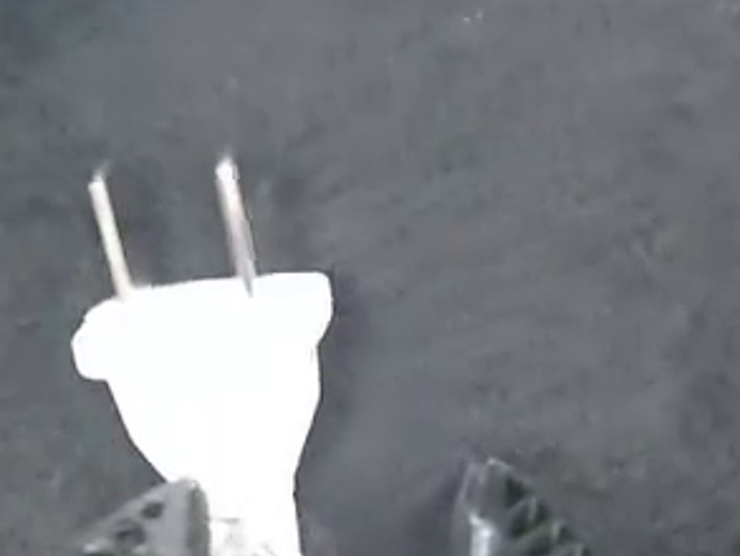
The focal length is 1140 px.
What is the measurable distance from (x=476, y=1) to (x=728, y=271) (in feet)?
0.13

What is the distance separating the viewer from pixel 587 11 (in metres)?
0.12

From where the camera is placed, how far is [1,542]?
0.404 feet

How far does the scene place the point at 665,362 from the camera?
0.13 m

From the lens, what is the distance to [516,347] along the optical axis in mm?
124

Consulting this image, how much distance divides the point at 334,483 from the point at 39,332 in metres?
0.04

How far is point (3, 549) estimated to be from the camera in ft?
0.41

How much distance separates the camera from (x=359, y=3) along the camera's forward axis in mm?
112

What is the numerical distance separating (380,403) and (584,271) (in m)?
0.03

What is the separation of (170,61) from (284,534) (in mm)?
51

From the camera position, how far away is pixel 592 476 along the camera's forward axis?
0.13 m

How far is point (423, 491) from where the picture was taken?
0.13 metres

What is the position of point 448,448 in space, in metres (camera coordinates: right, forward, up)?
(0.009, 0.126, -0.019)

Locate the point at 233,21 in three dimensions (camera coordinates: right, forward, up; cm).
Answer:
(-1.3, 11.2, 2.4)

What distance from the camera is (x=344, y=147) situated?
0.381 ft

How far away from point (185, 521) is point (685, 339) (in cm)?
5.7

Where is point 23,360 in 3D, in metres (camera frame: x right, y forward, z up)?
(-0.036, 0.118, -0.009)
